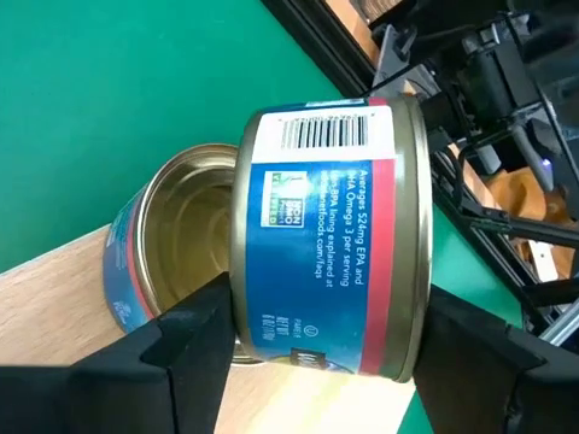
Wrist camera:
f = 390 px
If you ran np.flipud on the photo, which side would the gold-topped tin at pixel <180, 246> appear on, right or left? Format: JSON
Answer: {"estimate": "left"}
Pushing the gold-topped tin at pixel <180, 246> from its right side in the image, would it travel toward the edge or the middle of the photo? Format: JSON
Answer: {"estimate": "the edge"}
